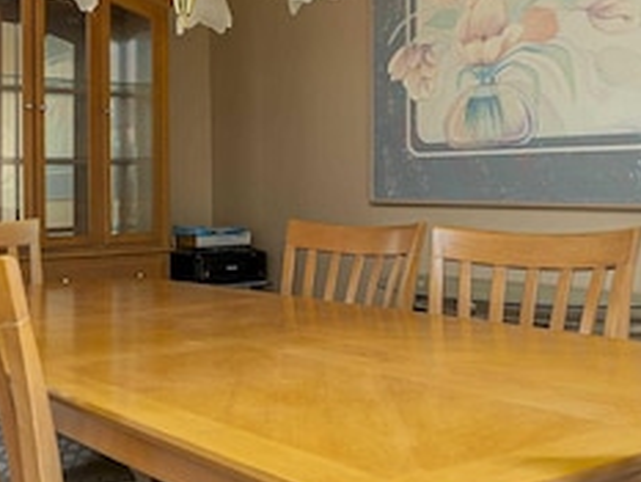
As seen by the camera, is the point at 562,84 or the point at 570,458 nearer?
the point at 570,458

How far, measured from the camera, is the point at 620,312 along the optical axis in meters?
1.96

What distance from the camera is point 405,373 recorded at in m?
1.39

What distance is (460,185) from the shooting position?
333 cm

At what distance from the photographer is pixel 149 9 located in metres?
3.71

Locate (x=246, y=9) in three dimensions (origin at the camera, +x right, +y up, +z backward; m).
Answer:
(-0.37, 1.08, -4.25)

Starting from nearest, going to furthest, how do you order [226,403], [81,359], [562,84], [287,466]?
[287,466] → [226,403] → [81,359] → [562,84]

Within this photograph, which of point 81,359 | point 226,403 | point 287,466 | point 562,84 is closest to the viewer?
point 287,466

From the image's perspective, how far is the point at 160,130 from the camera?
12.3 ft

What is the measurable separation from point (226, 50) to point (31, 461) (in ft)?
11.5

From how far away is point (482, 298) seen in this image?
2801 mm

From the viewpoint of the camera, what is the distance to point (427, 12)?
341cm

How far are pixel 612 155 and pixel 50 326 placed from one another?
1.90 meters

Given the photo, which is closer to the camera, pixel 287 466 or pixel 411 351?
pixel 287 466

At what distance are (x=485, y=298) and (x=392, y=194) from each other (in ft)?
2.79

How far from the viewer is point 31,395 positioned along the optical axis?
994 mm

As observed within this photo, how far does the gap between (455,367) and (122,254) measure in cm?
236

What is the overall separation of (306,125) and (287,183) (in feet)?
0.88

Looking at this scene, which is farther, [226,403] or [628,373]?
[628,373]

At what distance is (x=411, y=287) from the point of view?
7.43 feet

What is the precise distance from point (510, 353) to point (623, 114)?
155cm

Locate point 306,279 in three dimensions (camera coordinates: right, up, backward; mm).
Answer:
(-48, -112, -2523)

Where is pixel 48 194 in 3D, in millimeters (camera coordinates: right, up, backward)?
(-1068, 184, -3356)
